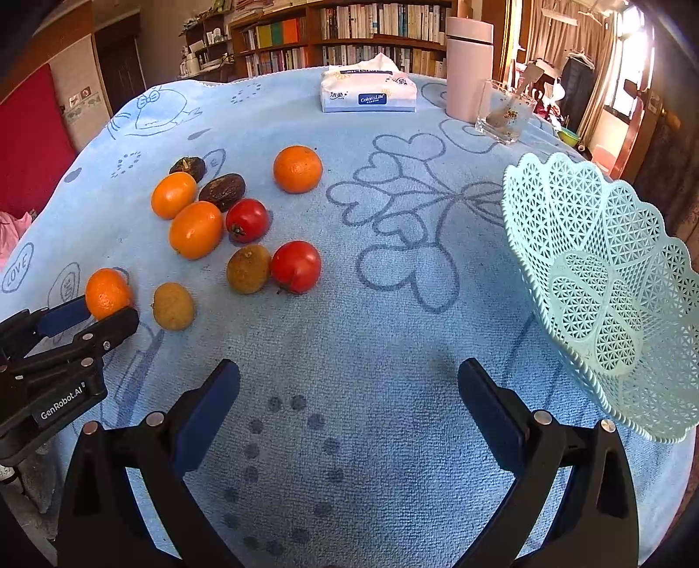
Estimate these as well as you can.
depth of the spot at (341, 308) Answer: About 0.140 metres
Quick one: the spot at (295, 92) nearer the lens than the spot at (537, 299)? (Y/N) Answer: N
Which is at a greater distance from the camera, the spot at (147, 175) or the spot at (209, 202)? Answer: The spot at (147, 175)
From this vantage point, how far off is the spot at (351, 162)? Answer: About 0.221 metres
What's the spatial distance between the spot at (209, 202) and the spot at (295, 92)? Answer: About 0.328 metres
